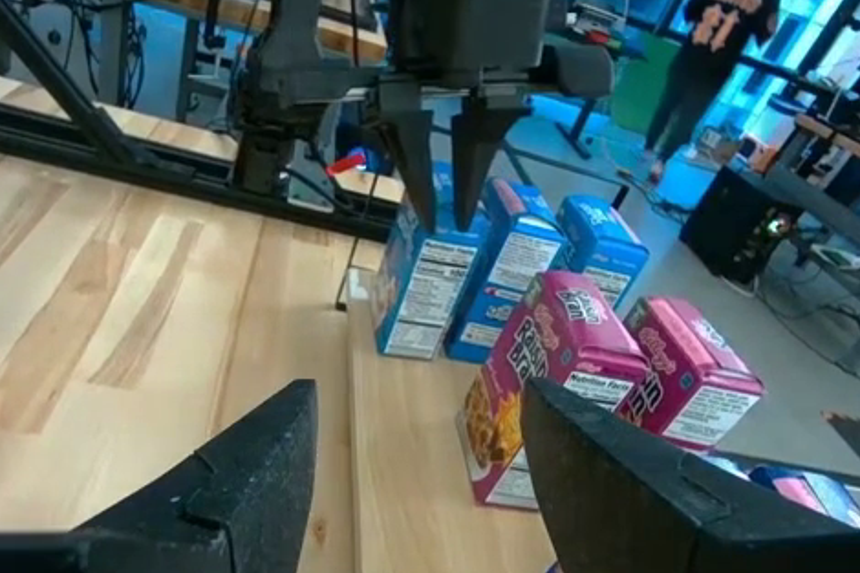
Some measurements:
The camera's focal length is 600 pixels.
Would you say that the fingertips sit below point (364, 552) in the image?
No.
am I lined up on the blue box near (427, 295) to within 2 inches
no
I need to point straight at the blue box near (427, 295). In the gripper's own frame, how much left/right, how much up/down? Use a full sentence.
To center the blue box near (427, 295) on the tool axis, the gripper moves 24 millimeters to the right and 80 millimeters down.
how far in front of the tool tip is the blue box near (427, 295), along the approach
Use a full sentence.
Along the gripper's pointing direction, the blue box near (427, 295) lies ahead of the fingertips by 291 millimeters.
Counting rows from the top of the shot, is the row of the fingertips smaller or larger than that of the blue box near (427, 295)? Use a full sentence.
The row number is larger for the fingertips.
